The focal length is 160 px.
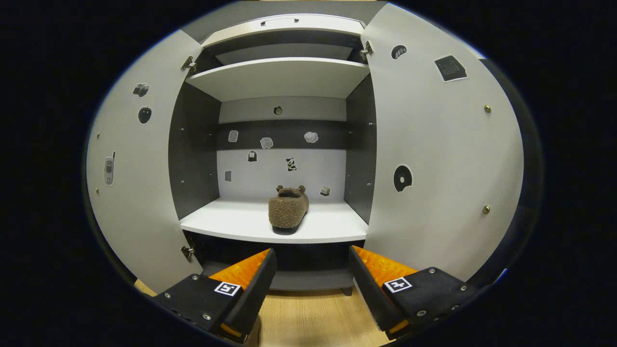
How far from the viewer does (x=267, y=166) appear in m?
0.550

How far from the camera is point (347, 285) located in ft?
0.996

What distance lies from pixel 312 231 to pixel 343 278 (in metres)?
0.199

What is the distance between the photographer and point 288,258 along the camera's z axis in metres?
0.430

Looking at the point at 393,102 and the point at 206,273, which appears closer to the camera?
the point at 393,102

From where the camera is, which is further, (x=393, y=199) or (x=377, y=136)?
(x=377, y=136)

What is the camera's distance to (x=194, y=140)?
36.5 cm

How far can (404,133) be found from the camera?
0.598 ft

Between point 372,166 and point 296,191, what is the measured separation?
205 millimetres

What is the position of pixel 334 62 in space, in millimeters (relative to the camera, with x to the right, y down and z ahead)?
(63, -332, 282)

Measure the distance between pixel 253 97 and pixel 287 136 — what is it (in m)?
0.234

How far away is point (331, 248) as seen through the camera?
485 mm

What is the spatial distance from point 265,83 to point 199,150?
0.328 meters

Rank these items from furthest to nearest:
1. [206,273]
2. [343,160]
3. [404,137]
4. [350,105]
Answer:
[343,160] > [350,105] > [206,273] > [404,137]

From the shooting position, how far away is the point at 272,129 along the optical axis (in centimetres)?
52.7

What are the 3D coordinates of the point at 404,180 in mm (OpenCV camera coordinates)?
(136, 5, 191)

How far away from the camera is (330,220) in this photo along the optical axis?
396 mm

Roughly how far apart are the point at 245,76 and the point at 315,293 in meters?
0.808

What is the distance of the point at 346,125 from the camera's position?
0.539 m

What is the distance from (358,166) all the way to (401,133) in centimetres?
24.7

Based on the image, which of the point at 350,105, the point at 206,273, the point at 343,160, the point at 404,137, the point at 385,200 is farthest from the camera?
the point at 343,160

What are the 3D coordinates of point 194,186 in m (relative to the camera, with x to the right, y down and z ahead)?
(-0.364, 0.031, 0.384)
